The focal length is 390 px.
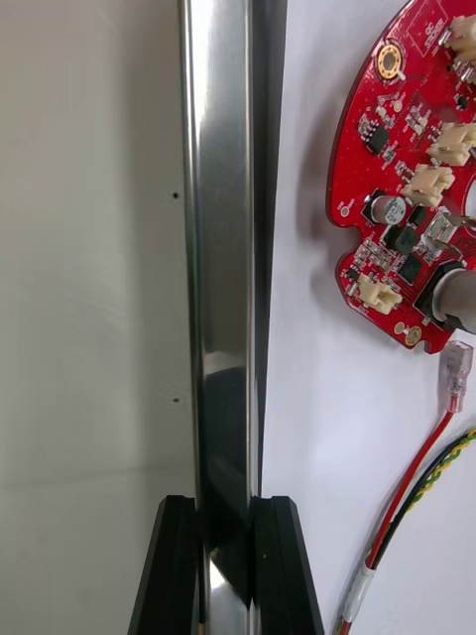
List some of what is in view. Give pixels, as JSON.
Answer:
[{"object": "round red circuit board", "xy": [392, 149]}, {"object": "metal tray", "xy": [220, 247]}]

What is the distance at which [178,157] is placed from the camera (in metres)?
0.124
